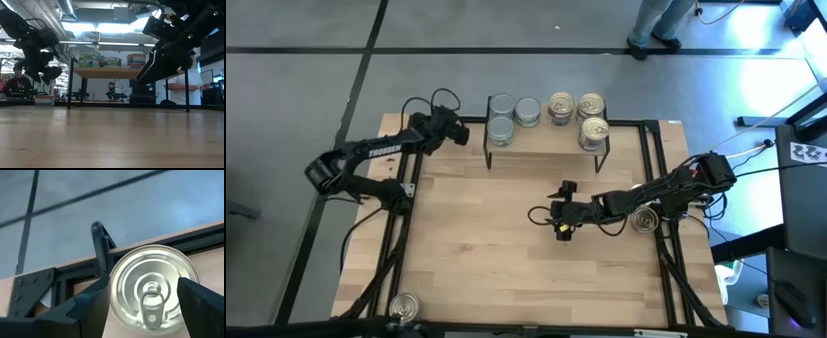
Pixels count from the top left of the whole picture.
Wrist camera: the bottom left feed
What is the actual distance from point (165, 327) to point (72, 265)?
0.474ft

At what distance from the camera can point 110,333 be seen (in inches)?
7.66

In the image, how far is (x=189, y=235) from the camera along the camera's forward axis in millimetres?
202

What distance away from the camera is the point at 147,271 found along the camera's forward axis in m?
0.168

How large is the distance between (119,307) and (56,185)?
1987 mm

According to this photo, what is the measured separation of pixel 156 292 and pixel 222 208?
1131 mm

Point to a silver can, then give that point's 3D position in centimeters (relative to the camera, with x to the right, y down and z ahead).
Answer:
[152,289], at (3.7, 3.2, 15.8)

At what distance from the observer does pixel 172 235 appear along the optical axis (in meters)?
0.210

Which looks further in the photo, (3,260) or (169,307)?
(3,260)

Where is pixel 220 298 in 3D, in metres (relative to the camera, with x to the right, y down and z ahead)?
(0.048, 0.019, 0.074)

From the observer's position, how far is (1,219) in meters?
1.953

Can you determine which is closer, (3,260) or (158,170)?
(158,170)

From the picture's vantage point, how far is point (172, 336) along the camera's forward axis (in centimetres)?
17.1

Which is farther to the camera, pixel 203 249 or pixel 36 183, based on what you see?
pixel 36 183

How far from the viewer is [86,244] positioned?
1.333 metres

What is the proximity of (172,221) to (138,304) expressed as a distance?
1.052 m

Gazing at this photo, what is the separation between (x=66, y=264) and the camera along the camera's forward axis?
25.2cm

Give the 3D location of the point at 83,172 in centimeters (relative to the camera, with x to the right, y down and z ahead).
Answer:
(-28.9, -83.1, 185.3)
